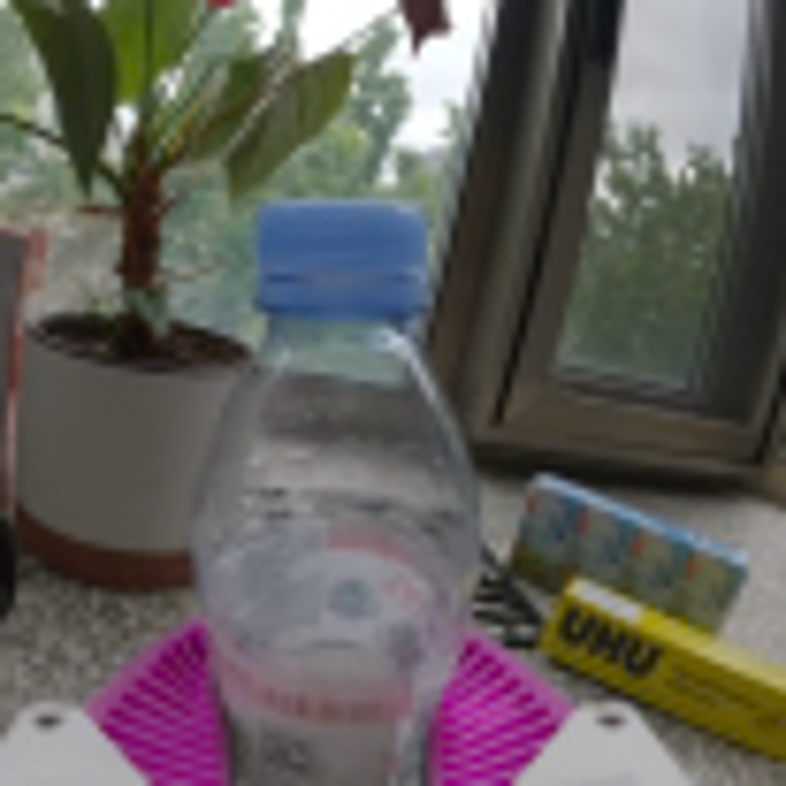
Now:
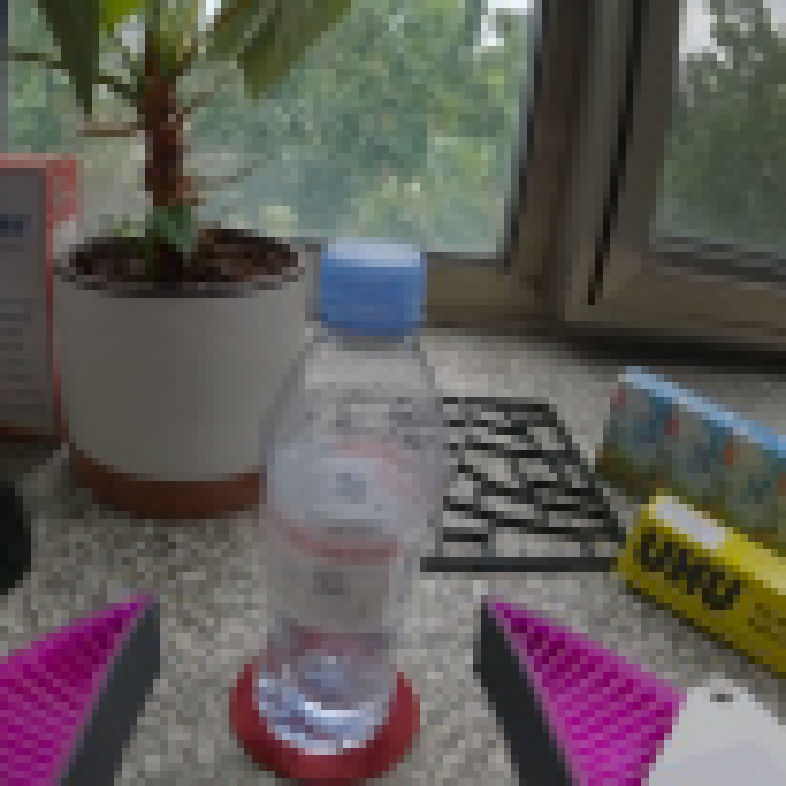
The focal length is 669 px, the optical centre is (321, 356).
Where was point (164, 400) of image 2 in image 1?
[129, 470]
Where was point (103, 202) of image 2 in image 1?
[44, 287]
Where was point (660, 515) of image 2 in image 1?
[580, 595]
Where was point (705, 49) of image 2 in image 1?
[616, 192]
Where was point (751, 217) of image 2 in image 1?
[646, 349]
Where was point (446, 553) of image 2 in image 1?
hidden
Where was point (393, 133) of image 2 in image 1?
hidden
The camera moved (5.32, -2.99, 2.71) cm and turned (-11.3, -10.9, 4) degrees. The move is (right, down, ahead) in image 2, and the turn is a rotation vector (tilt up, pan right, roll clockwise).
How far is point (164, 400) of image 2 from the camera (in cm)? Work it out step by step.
Match in image 1: (129, 470)
Lens distortion: too large to triangulate
Depth ≈ 37.7 cm
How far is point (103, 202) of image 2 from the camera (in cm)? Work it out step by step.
Match in image 1: (44, 287)
Lens distortion: too large to triangulate
Depth ≈ 67.3 cm
